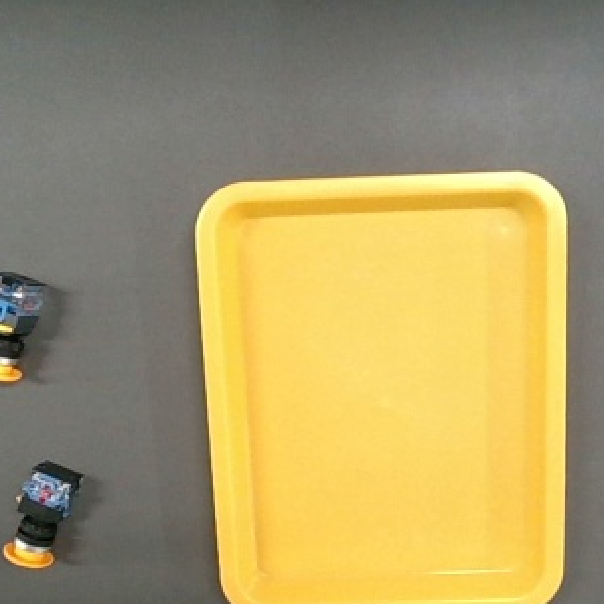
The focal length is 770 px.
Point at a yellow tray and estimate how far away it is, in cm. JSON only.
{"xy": [385, 312], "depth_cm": 58.2}
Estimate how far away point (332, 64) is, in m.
0.56
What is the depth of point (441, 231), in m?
0.57
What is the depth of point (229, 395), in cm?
57.4
